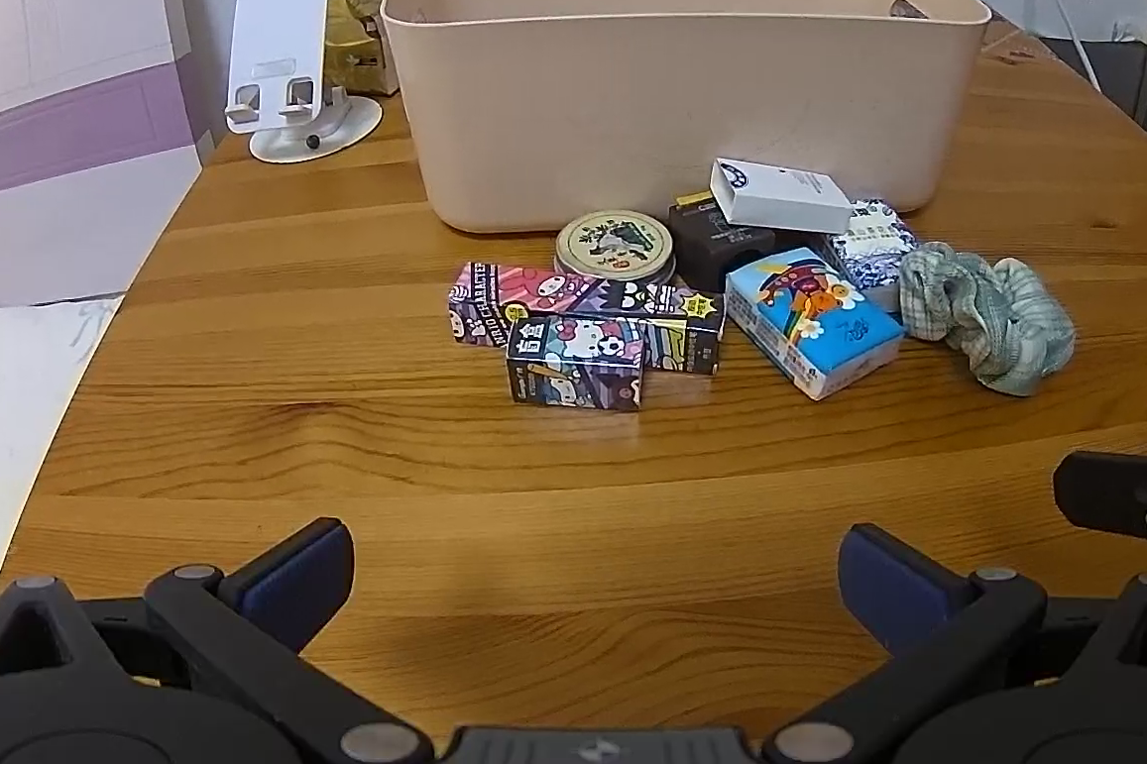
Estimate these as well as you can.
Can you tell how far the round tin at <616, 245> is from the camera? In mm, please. It's roughly 327 mm from the lens.
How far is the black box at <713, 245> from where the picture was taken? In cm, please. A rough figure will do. Maybe 31 cm.
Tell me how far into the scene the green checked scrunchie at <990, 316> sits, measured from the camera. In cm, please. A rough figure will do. That's 26 cm.
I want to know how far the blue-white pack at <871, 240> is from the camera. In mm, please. 325 mm or so.
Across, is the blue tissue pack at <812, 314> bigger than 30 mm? Yes
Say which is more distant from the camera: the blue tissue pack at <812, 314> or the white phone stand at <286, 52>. The white phone stand, I'd say.
